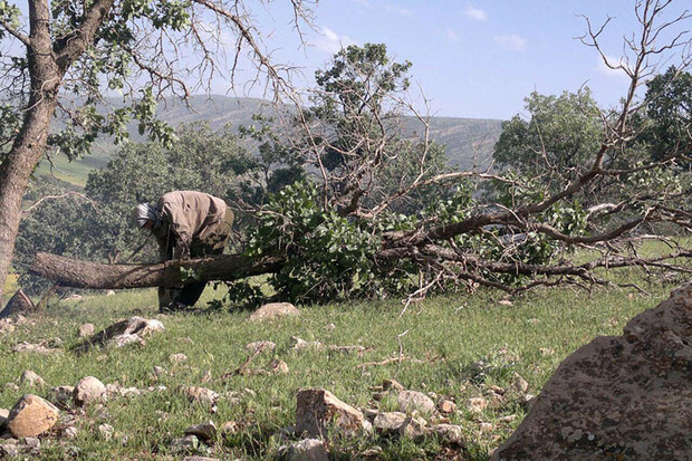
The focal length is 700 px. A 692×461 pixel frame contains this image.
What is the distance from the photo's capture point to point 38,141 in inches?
358

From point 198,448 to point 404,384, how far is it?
176cm

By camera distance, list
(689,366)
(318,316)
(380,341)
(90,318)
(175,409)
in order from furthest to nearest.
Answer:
(90,318), (318,316), (380,341), (175,409), (689,366)

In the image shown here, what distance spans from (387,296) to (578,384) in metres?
7.20

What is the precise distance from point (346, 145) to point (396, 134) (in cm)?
88

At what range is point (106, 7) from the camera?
9477mm

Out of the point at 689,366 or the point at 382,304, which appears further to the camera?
the point at 382,304

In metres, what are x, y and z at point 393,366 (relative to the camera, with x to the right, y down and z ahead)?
(0.39, 1.11, 5.73)

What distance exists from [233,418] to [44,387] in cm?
183

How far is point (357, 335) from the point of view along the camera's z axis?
715cm

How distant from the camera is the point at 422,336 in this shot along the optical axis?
6.94 meters

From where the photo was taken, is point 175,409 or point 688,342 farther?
point 175,409

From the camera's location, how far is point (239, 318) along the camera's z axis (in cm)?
877

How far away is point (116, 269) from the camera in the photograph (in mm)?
10688

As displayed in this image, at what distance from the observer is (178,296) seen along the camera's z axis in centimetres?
1130

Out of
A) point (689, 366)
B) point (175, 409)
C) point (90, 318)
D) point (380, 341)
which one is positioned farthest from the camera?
point (90, 318)

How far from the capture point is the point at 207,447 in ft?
13.1

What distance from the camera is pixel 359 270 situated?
9773 millimetres

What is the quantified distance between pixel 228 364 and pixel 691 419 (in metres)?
4.09

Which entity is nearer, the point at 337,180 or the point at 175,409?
the point at 175,409

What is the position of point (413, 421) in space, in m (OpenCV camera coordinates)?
(0.38, 1.08, 3.98)

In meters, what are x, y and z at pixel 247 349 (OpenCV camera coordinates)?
(-0.92, 1.11, 6.52)

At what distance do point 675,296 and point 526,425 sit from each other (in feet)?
3.16
